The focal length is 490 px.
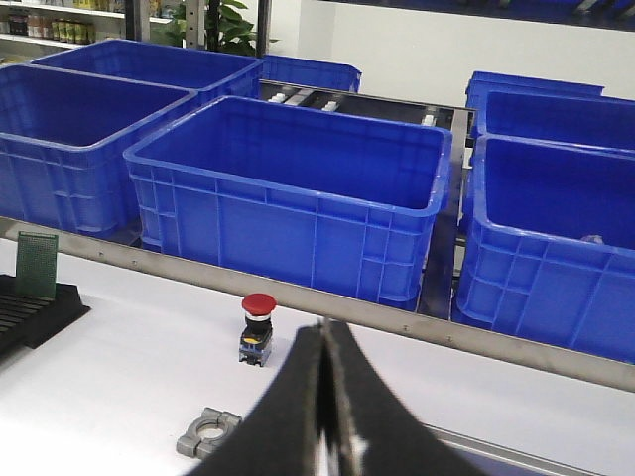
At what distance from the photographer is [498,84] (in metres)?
1.646

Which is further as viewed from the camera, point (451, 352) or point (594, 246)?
point (451, 352)

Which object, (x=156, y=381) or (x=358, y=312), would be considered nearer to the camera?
(x=156, y=381)

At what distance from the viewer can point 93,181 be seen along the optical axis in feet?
2.280

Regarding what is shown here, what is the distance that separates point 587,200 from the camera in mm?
795

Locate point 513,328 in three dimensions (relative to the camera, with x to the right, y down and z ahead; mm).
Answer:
(246, 126, 608)

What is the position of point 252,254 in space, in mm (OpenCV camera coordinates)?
(-86, 38, 674)

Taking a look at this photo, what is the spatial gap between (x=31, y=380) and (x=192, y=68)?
920 mm

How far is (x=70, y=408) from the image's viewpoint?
0.477 meters

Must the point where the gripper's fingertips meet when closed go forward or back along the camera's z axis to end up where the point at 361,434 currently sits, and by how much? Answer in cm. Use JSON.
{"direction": "back", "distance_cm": 4.6}

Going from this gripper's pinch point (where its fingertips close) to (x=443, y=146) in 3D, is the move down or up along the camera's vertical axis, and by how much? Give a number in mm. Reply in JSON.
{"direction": "up", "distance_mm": 155}

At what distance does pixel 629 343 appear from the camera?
1.879ft

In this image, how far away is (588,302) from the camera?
560mm

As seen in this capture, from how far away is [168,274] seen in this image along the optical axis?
0.719m

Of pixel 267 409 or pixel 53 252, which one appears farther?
pixel 53 252

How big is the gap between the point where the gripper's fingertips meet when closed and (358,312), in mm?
544

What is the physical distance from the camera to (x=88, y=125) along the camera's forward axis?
1.016 m

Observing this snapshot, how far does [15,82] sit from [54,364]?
0.724 metres

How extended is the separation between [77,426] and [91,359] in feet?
0.323

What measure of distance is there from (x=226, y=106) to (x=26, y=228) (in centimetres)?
38.7

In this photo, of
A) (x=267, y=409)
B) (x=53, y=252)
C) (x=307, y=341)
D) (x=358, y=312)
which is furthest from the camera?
(x=358, y=312)

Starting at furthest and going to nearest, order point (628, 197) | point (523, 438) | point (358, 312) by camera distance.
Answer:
point (628, 197) → point (358, 312) → point (523, 438)

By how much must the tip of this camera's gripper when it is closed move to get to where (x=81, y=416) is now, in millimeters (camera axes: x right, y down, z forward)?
(-224, 148, 352)

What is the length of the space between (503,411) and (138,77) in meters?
1.172

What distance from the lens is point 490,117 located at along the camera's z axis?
42.13 inches

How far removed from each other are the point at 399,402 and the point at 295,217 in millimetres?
546

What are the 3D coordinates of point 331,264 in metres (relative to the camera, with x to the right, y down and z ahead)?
(0.023, 0.050, 0.643)
